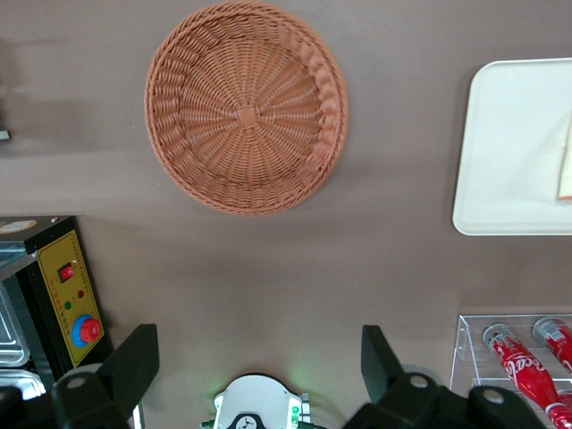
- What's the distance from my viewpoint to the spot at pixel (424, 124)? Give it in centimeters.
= 52.4
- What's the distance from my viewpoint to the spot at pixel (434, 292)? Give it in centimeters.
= 62.4
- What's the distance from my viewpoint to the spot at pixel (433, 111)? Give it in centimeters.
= 51.7
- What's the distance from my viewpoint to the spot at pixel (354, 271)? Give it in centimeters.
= 62.2
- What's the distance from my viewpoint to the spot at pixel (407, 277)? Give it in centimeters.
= 61.8
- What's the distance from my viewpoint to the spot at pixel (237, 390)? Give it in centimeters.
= 69.0
